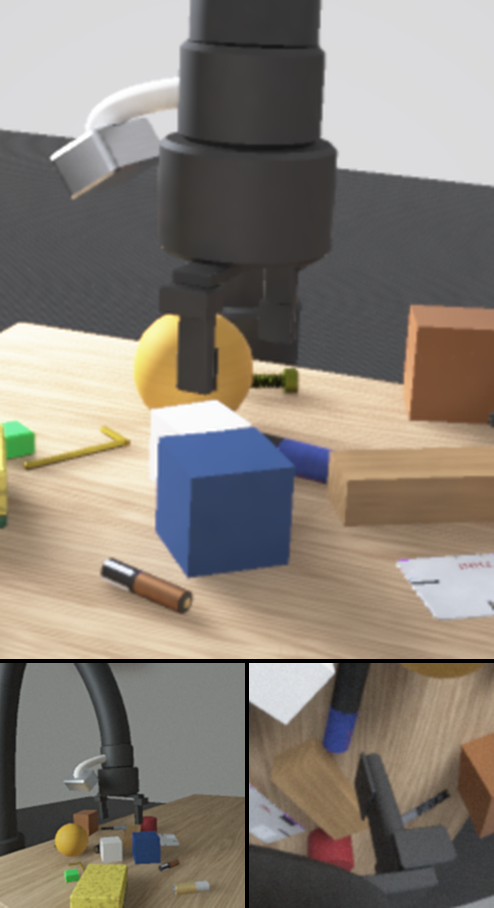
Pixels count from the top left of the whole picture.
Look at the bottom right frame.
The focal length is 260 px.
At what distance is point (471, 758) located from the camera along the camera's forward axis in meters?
0.20

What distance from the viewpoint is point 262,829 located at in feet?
0.84

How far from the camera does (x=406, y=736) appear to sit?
0.20m

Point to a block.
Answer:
(282, 668)

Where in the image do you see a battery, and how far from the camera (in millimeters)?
[345, 699], 143 millimeters

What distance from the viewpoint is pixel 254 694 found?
109 millimetres

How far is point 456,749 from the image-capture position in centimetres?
21.9

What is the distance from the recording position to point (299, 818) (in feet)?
0.82

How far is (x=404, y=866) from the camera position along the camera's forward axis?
7.0 centimetres
